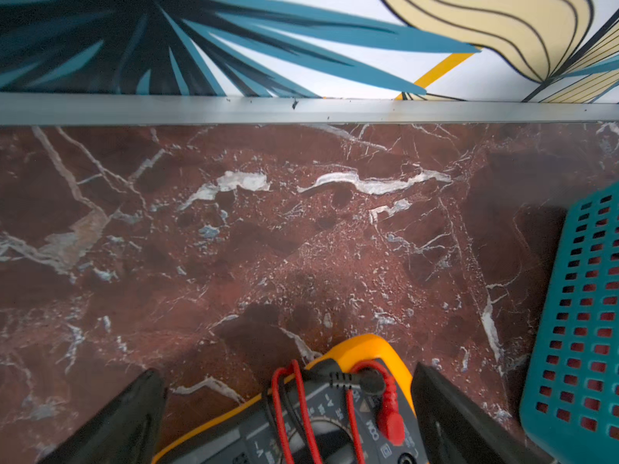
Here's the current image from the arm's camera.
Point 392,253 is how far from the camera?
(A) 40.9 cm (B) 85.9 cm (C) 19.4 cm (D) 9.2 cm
C
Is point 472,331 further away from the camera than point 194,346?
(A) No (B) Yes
B
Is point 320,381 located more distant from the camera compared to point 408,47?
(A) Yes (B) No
B
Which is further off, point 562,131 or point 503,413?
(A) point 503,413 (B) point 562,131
B
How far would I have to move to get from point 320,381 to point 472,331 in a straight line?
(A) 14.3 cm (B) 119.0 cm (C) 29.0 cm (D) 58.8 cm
A
